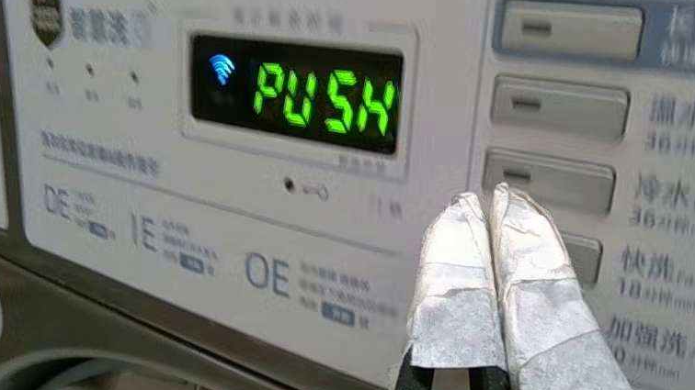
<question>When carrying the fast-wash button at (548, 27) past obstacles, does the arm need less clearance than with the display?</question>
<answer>Yes</answer>
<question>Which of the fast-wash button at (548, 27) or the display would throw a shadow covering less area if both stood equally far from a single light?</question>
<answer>The fast-wash button</answer>
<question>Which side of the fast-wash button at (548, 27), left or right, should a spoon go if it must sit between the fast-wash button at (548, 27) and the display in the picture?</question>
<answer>Left</answer>
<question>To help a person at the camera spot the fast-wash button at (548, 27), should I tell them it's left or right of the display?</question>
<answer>Right</answer>
